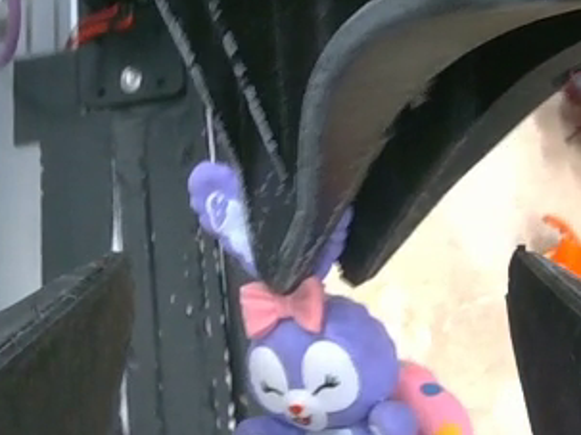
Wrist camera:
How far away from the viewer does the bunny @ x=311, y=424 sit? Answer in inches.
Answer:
About 6.6 inches.
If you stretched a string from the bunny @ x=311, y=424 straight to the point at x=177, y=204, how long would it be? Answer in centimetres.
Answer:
About 32.6 centimetres.
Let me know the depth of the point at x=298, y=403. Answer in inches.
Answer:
About 6.6 inches.
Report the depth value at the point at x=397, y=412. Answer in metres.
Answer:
About 0.162 metres.
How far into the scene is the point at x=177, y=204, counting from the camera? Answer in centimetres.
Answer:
About 48.0 centimetres.
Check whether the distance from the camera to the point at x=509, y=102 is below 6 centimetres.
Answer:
No.
